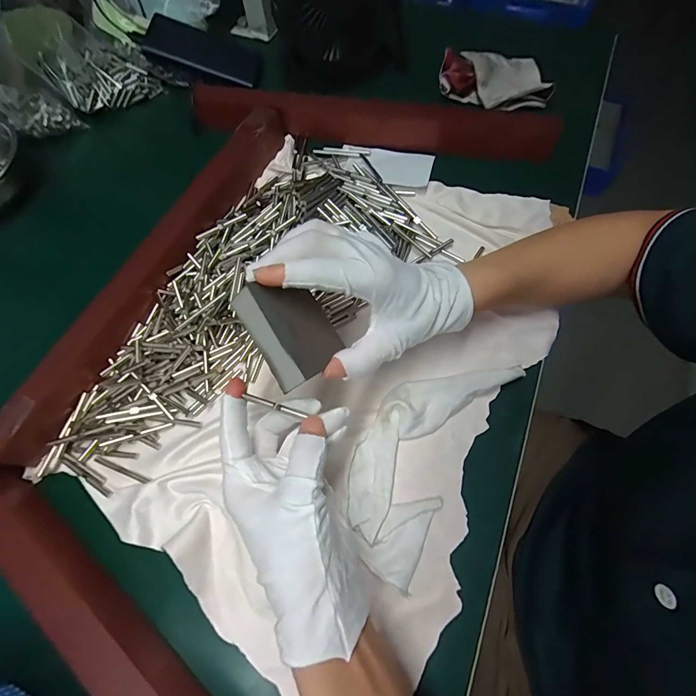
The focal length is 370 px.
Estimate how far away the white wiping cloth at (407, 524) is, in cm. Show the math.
Edge pixels: (520, 366), (400, 591)
Physical size ≈ 19.8 cm
Size in pixels = sqrt((520 - 400)^2 + (591 - 366)^2) = 255 px
Distance from the camera = focal length * physical size / size in pixels = 370 * 19.8 / 255 = 28.7 cm
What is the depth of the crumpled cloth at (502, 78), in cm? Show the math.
Edge pixels: (439, 72), (554, 89)
Physical size ≈ 14.0 cm
Size in pixels = sqrt((554 - 439)^2 + (89 - 72)^2) = 116 px
Distance from the camera = focal length * physical size / size in pixels = 370 * 14.0 / 116 = 44.7 cm
